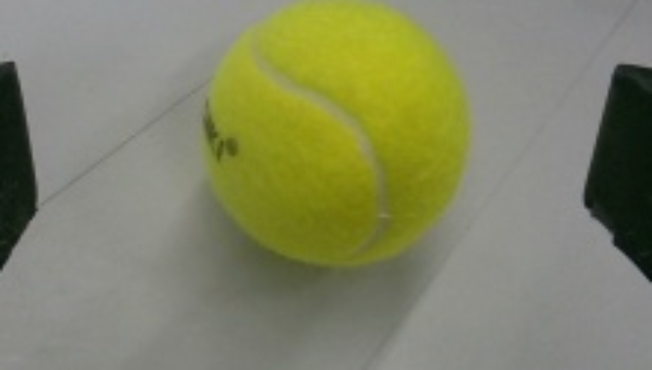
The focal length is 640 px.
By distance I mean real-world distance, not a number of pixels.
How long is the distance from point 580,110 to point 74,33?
0.594 feet

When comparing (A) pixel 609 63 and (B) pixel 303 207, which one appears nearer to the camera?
(B) pixel 303 207

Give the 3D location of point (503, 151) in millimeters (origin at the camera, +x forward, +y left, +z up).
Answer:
(221, -59, 12)

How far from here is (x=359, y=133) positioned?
0.439ft

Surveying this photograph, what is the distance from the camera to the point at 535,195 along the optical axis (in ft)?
0.70

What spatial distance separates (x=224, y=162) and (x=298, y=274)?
45mm

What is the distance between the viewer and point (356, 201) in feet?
0.45

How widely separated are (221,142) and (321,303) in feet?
0.18

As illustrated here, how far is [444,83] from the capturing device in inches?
5.77

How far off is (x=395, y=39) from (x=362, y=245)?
0.153 feet

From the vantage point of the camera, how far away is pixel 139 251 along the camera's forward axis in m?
0.17

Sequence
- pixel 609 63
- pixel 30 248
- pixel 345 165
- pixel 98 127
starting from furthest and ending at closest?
pixel 609 63 → pixel 98 127 → pixel 30 248 → pixel 345 165

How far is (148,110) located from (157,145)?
1.3 cm

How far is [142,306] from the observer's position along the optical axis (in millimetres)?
159

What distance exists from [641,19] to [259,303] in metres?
0.22

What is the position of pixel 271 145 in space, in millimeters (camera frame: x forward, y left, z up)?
(136, 12, 9)

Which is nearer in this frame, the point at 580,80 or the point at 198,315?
the point at 198,315

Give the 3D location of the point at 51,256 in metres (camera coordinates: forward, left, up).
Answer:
(0.159, 0.071, -0.019)

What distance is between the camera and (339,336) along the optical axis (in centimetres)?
17.0

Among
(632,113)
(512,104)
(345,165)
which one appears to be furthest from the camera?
(512,104)

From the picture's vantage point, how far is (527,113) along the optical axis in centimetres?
23.4

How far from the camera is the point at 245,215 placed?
0.15 metres

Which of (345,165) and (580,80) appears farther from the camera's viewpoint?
(580,80)
